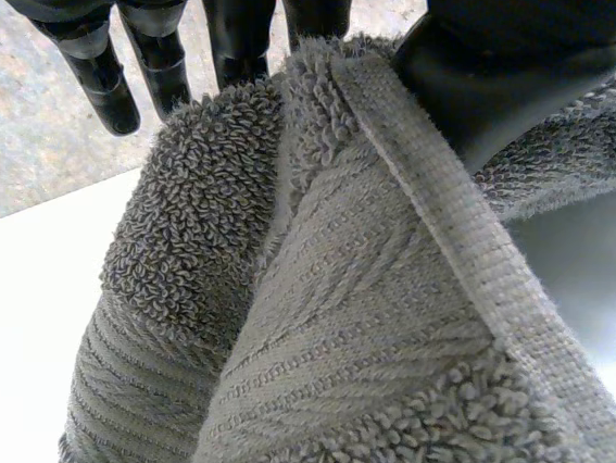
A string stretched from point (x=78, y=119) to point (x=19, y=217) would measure 0.174 m.
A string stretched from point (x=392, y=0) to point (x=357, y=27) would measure 0.094 m.
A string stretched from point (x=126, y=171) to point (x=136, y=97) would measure 0.120 m.
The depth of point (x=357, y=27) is 0.818 m.
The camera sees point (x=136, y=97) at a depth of 0.677 m.
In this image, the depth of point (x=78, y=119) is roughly 0.651 m.
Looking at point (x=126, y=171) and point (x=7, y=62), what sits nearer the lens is point (x=7, y=62).
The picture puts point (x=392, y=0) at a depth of 0.837 m.
